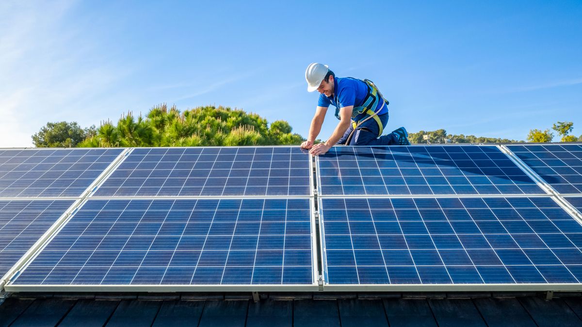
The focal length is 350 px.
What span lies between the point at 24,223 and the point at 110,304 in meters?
2.01

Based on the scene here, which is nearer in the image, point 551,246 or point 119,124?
point 551,246

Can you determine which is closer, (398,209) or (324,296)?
(324,296)

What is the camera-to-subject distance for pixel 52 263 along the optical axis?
162 inches

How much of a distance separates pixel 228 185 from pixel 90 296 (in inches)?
89.2

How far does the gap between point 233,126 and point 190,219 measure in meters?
23.5

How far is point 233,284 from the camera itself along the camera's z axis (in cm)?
367

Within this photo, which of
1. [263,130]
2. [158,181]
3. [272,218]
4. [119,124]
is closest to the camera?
[272,218]

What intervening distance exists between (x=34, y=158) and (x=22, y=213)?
2240 millimetres

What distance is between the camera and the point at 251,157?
640cm

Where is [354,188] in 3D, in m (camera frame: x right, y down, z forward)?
(0.94, 0.37, 5.19)

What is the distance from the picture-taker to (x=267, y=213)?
469 cm

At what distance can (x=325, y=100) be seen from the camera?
704 centimetres

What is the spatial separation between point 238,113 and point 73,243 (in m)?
30.9

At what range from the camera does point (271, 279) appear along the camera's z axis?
370 centimetres

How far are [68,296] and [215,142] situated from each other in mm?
15864

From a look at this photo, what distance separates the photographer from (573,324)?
11.8 ft

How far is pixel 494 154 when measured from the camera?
6273mm

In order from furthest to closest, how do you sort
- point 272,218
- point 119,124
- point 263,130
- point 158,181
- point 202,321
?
point 263,130, point 119,124, point 158,181, point 272,218, point 202,321

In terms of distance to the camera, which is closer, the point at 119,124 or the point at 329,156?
the point at 329,156

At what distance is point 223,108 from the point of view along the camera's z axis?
34656mm

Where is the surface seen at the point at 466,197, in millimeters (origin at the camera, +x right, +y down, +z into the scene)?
(2514, 492, 5020)

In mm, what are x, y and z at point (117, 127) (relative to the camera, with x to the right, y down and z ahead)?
(-9470, -1960, 19172)
